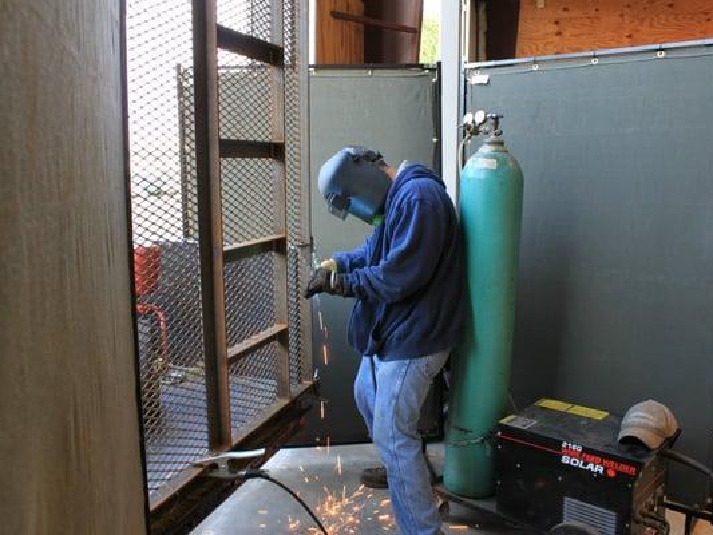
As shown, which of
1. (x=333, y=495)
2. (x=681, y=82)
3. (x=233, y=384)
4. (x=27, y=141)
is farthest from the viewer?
(x=333, y=495)

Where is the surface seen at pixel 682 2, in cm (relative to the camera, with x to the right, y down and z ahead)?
(255, -207, 508)

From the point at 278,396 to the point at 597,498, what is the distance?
1.34m

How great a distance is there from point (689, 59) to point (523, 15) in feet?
8.08

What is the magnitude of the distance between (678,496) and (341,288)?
6.18 feet

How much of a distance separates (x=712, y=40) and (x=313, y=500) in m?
2.92

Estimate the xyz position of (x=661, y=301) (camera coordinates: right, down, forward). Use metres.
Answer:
(1.44, 0.16, 3.08)

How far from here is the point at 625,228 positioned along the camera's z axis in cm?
315

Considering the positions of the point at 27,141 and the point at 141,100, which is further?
the point at 141,100

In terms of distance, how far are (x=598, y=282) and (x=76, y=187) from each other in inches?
112

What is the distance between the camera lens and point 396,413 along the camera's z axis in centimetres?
288

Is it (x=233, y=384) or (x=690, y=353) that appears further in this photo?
(x=690, y=353)

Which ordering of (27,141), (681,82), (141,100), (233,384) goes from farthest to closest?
(681,82), (233,384), (141,100), (27,141)

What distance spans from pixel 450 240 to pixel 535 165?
0.82 metres

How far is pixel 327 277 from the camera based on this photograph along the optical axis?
288cm

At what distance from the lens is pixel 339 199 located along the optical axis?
2922 millimetres

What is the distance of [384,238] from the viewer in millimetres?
2947

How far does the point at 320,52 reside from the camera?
16.5ft

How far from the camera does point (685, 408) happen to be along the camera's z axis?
3058 mm

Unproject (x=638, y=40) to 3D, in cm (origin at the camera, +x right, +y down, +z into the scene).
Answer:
(222, -178, 513)

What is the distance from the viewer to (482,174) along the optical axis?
296 cm

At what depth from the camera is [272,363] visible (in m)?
2.46

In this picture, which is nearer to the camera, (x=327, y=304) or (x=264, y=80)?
(x=264, y=80)
